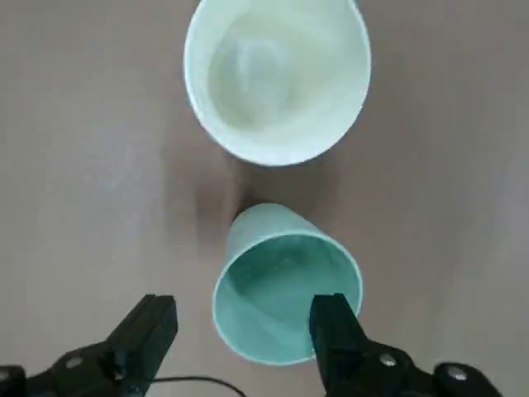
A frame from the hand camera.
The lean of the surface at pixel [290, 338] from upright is 10 degrees.
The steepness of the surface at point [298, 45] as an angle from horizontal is 82 degrees.
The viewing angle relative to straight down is 17 degrees.
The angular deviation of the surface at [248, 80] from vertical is 82 degrees.
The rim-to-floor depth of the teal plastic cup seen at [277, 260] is 3.3 inches.
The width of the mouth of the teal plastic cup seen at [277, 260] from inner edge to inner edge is 2.8 inches.
